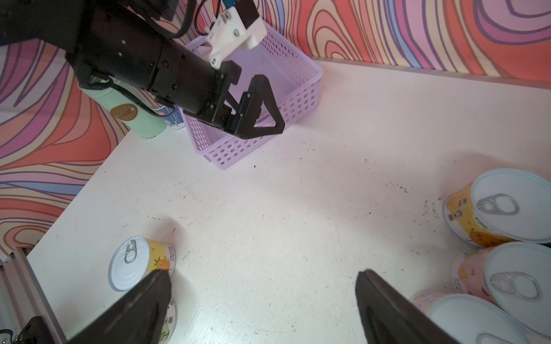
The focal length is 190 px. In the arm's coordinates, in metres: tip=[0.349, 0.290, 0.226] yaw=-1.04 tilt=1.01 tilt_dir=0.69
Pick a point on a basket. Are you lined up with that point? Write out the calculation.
Basket: at (247, 148)
Going straight down, the gripper lands at: (303, 288)
Offset right in the picture ≈ -0.089 m
Offset up in the picture ≈ 0.225 m
Picture right, in the arm's axes = (cos(yaw), sin(yaw)) = (cos(-1.04), sin(-1.04)) = (0.506, -0.862)
Picture up, in the arm's axes = (-sin(yaw), cos(yaw)) = (0.862, 0.506)
Move = offset right × picture right + offset up × picture up = -0.089 × (0.506, -0.862) + 0.225 × (0.862, 0.506) = (0.149, 0.191) m
Target = tip + move = (0.349, 0.290) + (0.149, 0.191) = (0.498, 0.481) m
Length of the move = √(0.149² + 0.191²) = 0.242 m
Lined up (within 0.02 m)? 0.242 ≥ 0.02, so no
